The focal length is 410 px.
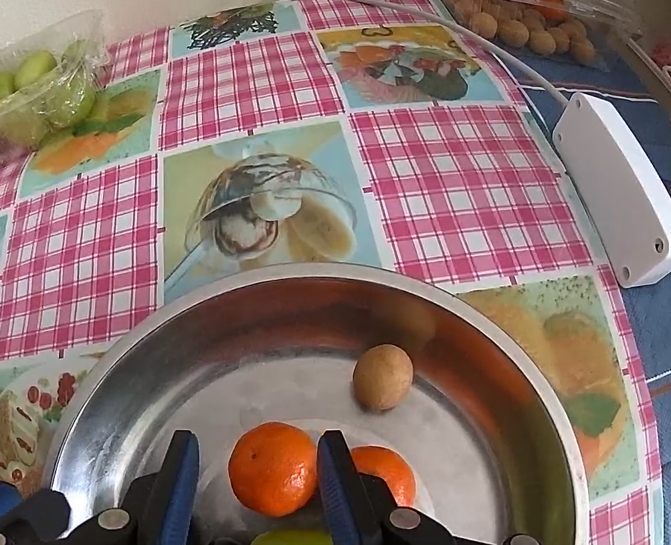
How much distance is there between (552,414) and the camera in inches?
5.51

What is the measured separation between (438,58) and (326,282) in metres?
0.223

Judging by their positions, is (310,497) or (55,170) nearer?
(310,497)

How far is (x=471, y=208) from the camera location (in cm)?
22.0

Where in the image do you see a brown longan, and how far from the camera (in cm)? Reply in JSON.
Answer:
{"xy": [382, 378], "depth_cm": 15.9}

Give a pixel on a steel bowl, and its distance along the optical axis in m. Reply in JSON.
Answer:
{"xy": [491, 346], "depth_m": 0.155}

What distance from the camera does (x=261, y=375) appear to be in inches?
7.04

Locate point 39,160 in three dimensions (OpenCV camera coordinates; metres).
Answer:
(-0.223, -0.099, 0.253)

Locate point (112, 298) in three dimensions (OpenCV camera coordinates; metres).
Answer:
(-0.121, 0.012, 0.201)

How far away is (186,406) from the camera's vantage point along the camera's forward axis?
0.562 ft

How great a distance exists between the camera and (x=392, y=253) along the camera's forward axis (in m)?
0.208

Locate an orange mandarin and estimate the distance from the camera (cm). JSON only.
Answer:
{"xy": [273, 468], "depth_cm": 13.5}

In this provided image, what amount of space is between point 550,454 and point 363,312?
10.0cm

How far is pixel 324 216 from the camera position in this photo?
0.218 meters

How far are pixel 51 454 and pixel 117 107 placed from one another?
26.3 centimetres

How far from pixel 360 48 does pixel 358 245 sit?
181 mm

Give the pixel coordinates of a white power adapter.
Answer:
[621,192]

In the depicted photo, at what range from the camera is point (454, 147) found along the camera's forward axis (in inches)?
9.42

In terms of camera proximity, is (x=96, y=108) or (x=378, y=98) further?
(x=96, y=108)

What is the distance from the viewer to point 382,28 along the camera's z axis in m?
0.306

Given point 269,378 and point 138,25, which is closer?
point 269,378
